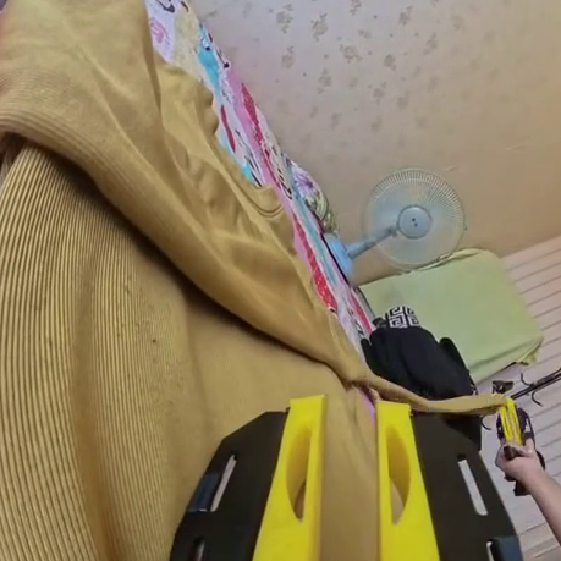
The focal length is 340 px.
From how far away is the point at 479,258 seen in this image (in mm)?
2637

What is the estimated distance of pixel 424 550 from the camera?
0.053 metres

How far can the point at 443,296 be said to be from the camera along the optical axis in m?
2.537

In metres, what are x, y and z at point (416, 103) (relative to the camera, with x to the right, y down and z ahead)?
(0.608, -0.940, 1.628)

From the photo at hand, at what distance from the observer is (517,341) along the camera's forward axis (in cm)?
217.4

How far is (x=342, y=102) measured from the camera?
5.180 feet

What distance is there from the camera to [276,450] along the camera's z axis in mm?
90

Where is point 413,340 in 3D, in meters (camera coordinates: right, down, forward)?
(0.381, 0.159, 0.944)

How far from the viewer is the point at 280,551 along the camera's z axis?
0.191 feet

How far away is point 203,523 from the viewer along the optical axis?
0.225 ft

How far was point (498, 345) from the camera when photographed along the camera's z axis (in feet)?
7.238
